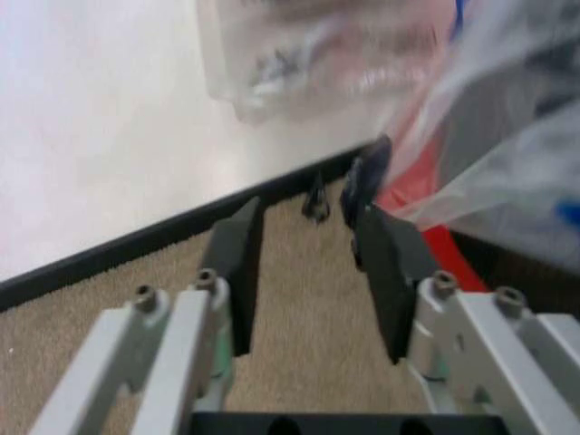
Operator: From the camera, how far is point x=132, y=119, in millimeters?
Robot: From the viewpoint of this photo, point x=132, y=119 is 400 mm away.
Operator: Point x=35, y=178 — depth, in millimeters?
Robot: In camera coordinates, point x=35, y=178 has a depth of 402 mm.
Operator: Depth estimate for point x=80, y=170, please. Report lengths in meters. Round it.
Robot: Point x=80, y=170 appears at a camera distance of 0.42 m.
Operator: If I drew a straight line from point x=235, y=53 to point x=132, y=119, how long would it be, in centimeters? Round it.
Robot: The distance separating point x=235, y=53 and point x=132, y=119 is roughly 17 cm.
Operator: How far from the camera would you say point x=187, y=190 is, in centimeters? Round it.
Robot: From the viewpoint of this photo, point x=187, y=190 is 50 cm away.
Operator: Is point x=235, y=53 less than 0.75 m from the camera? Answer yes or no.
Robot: yes
